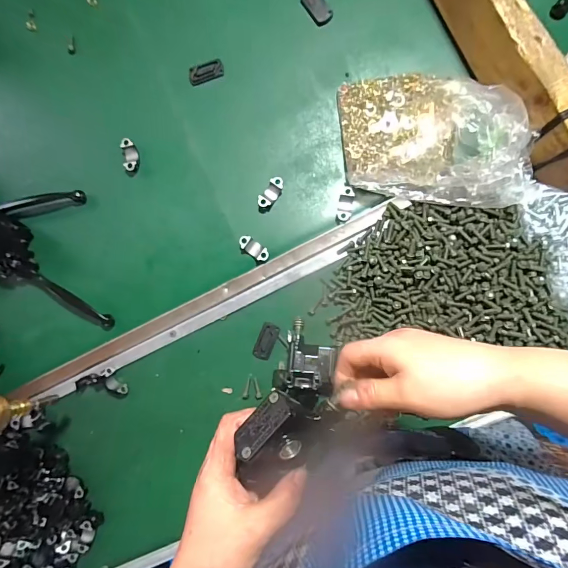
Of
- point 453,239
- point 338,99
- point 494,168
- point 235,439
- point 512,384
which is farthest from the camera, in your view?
point 338,99

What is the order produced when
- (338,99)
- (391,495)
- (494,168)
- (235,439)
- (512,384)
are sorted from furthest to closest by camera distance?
1. (338,99)
2. (494,168)
3. (235,439)
4. (512,384)
5. (391,495)

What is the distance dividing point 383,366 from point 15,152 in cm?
61.6

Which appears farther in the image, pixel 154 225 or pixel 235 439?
pixel 154 225

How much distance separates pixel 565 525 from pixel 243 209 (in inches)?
17.36

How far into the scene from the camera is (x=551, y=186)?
1.386 ft

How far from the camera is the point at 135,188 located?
1.732 ft

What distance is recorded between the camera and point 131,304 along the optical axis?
0.526 meters

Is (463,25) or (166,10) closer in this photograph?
(463,25)

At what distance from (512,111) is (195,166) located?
379 mm

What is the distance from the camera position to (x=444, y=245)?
1.450 feet

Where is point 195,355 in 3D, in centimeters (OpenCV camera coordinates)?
(-12.3, 9.9, 51.9)

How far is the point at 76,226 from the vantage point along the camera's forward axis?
0.544 metres

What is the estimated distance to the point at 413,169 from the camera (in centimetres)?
45.3

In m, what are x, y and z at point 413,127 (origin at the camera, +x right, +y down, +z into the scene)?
(0.155, -0.188, 0.450)

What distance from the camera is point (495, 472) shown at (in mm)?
189

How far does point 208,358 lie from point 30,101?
18.39 inches

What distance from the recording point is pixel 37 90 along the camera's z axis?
1.829 ft

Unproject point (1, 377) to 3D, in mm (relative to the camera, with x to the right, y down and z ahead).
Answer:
(-417, 138, 552)

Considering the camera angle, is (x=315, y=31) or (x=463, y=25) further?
(x=315, y=31)

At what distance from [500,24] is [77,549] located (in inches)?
32.82

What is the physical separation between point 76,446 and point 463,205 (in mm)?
622

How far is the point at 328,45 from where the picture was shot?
498 mm
